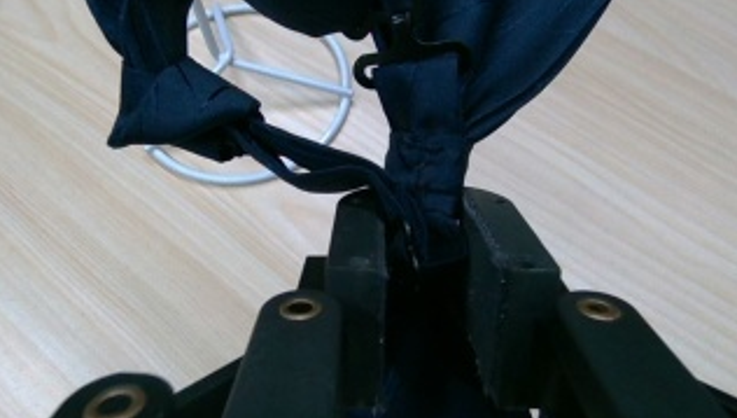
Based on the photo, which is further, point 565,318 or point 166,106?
point 166,106

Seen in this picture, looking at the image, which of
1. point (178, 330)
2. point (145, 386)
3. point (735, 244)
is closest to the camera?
point (145, 386)

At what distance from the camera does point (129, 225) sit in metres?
0.284

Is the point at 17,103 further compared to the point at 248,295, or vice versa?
the point at 17,103

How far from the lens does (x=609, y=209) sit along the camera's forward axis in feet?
0.954

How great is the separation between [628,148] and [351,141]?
0.559 feet

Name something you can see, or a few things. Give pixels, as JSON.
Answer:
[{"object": "dark navy bow tie", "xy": [432, 94]}]

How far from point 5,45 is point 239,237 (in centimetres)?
21.8

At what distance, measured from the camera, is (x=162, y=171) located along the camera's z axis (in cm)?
29.8

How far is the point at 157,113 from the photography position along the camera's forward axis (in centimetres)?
9.2

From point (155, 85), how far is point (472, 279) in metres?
0.067

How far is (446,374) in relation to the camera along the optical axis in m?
0.091

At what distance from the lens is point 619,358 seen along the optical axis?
0.199 feet

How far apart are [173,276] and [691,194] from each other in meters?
0.299

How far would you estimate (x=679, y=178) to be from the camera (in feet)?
0.980

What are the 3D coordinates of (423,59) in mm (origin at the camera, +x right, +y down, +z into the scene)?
(10, -26, 87)

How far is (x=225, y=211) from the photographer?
0.946 ft

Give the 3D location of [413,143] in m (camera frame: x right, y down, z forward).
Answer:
(0.008, -0.012, 0.090)
